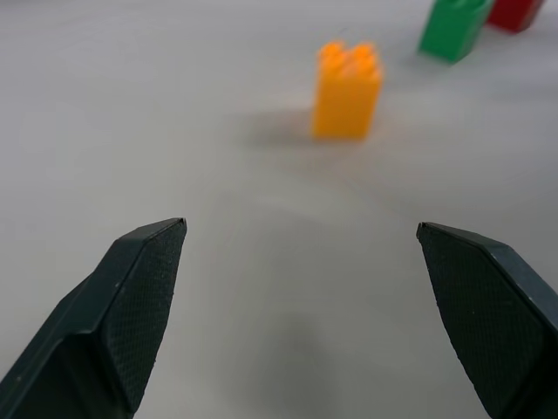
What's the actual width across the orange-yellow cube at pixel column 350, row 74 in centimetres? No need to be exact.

3 cm

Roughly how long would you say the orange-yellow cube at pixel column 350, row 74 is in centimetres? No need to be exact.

5 cm

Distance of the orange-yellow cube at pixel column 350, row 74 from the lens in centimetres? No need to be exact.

18 cm

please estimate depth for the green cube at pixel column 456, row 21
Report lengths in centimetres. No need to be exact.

24 cm

